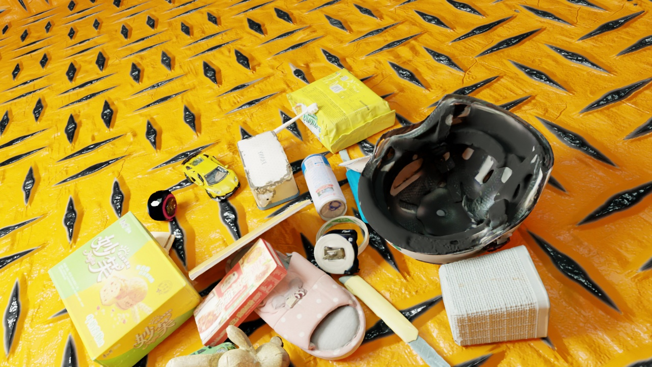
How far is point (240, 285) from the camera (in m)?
0.657
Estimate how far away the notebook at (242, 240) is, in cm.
74.5
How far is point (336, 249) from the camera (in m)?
0.692
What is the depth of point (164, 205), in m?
0.866
